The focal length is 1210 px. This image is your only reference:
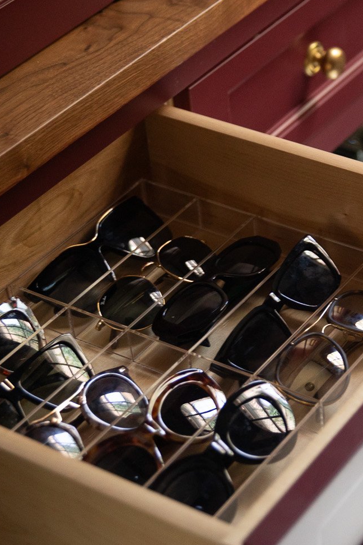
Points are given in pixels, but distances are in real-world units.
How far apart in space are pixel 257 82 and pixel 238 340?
423 millimetres

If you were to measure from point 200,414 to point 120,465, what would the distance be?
82 millimetres

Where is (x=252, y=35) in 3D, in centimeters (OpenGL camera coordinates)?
(8, 26, -135)

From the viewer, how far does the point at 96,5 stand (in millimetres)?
1252

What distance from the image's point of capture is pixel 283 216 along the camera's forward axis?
3.96ft

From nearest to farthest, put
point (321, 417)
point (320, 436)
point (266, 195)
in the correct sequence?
point (320, 436) < point (321, 417) < point (266, 195)

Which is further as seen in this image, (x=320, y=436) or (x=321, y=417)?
(x=321, y=417)

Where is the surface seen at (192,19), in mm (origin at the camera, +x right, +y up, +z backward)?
(12, 255, -1221)

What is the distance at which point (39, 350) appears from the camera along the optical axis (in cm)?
108

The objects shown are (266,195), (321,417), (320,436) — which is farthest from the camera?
(266,195)

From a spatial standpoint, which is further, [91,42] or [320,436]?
[91,42]

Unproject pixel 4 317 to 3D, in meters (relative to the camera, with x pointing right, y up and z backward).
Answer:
(-0.16, -0.04, -1.11)

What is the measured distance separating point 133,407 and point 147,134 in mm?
368

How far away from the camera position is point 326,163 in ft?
3.73

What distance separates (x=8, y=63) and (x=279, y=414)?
1.46 feet

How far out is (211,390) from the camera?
1.03 m

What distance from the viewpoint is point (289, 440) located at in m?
0.97

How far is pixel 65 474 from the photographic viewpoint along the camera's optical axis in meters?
0.84

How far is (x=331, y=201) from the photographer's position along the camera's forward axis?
1152mm

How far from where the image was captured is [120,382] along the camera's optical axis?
1.04m

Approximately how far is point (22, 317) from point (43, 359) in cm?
7

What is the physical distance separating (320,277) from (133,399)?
0.72 ft
